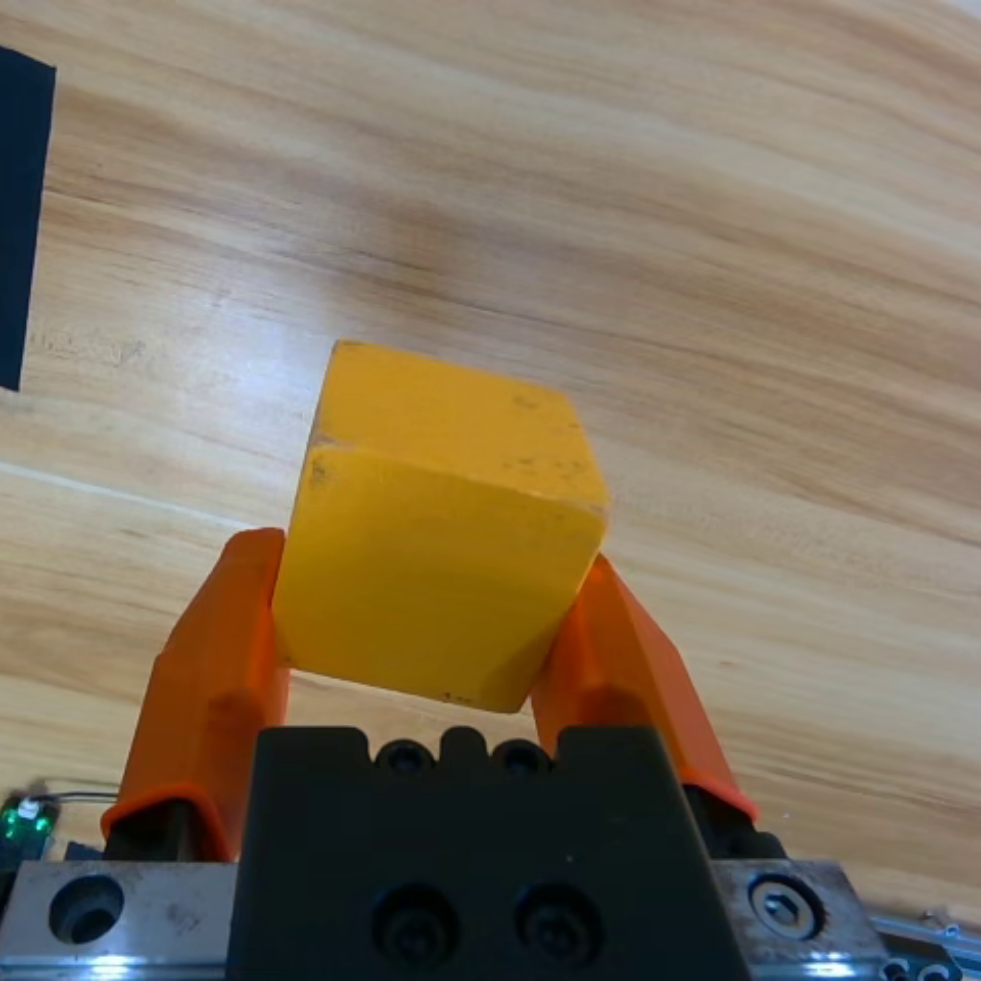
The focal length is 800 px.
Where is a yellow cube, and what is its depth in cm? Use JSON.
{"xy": [450, 516], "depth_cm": 11.1}
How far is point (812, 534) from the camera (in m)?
0.294
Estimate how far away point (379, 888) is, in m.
0.066
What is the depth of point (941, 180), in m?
0.245
